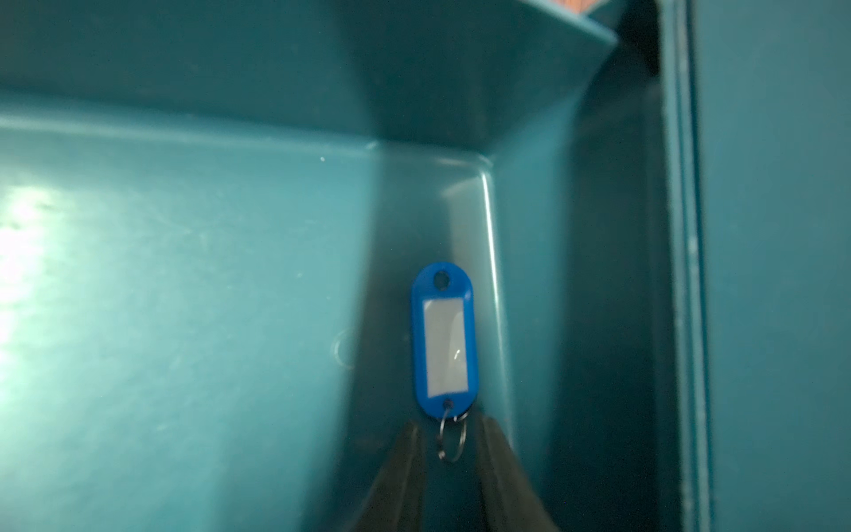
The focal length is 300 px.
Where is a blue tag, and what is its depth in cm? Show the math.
Pixel: (441, 291)
Opposite edges: (413, 342), (475, 338)
Apparent size = sqrt((475 - 413)**2 + (342 - 338)**2) = 62 px
True size ~ 2.2 cm
Distance = focal length * true size / apparent size = 300 * 2.2 / 62 = 10.6 cm
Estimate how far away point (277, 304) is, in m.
0.090
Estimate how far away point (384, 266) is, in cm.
10.5
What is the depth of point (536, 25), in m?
0.062
